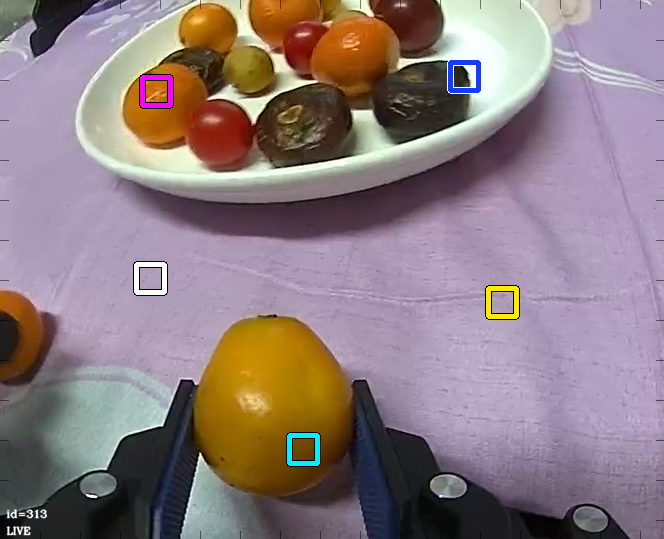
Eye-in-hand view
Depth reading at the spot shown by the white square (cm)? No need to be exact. 18
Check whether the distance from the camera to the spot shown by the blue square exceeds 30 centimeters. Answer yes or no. no
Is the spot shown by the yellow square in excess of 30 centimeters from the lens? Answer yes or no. no
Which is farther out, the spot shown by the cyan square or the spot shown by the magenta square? spot shown by the magenta square
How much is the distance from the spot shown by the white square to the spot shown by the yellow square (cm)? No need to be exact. 13
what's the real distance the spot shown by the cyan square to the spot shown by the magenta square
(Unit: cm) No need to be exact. 18
